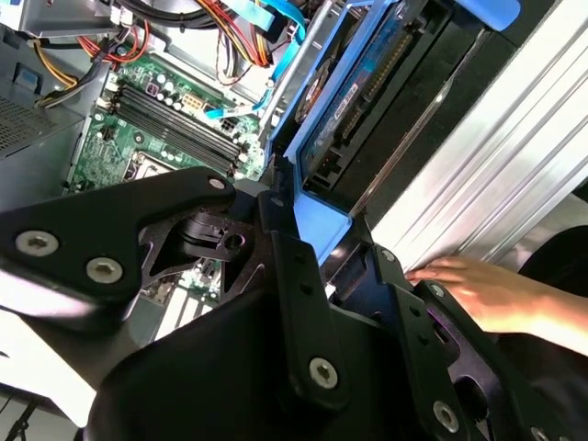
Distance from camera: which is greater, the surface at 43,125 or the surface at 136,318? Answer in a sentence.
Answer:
The surface at 136,318 is further.
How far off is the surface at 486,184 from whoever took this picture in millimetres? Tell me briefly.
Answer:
431 millimetres, roughly.
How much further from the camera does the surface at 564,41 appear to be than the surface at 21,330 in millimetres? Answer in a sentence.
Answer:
It's 297 millimetres deeper.
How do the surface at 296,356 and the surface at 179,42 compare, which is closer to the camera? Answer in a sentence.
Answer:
The surface at 296,356 is nearer.
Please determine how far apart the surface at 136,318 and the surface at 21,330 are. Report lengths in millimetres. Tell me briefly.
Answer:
About 372 millimetres.
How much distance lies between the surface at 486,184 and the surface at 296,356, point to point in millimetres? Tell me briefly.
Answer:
Looks like 437 millimetres.
